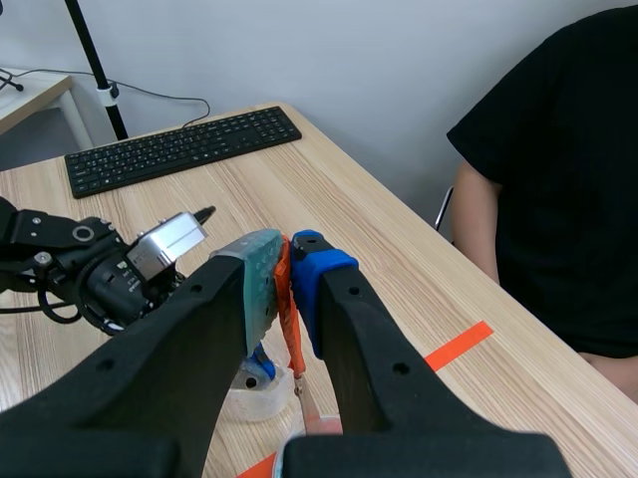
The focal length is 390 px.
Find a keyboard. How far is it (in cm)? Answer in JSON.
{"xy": [180, 148], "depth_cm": 72.7}
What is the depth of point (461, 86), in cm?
81.1
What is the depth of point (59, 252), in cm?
31.5
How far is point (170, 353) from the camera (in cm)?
7.2
